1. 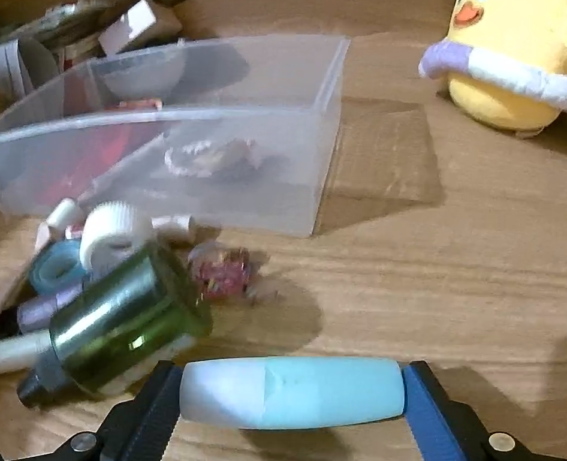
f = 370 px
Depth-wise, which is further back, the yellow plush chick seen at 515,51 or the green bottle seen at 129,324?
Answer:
The yellow plush chick.
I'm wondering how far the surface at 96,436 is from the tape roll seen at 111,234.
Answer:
4.1 inches.
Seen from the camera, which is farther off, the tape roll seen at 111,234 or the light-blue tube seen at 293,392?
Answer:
The tape roll.
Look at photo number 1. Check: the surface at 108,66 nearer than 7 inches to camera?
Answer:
No.
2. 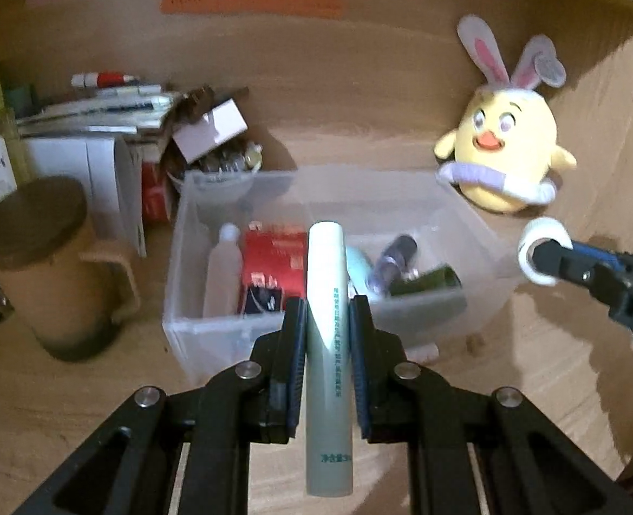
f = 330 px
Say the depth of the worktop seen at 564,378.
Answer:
9.2 inches.
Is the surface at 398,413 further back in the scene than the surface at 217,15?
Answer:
No.
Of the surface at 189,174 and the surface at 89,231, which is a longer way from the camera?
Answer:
The surface at 189,174.
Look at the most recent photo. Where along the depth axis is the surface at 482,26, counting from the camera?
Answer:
12.8 inches.
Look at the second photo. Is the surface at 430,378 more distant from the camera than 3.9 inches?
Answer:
No.
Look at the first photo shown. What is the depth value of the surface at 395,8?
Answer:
13.6 inches.
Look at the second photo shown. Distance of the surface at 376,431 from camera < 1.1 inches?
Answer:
No.
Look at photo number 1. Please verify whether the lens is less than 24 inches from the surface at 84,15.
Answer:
Yes.
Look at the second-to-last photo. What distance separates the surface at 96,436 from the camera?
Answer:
2.7 inches.
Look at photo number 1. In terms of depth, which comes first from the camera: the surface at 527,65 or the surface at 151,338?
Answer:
The surface at 151,338.
